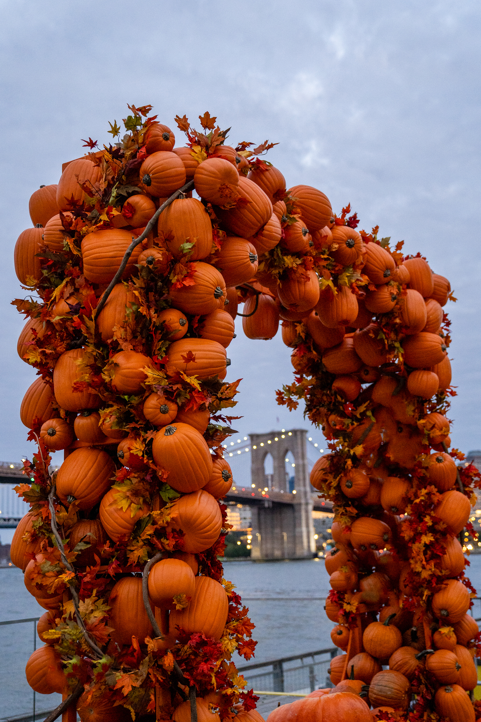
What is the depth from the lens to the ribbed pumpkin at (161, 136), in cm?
190.9
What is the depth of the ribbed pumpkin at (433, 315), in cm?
326.6
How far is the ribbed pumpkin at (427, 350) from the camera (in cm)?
318.0
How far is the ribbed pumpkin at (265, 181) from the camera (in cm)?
221.7
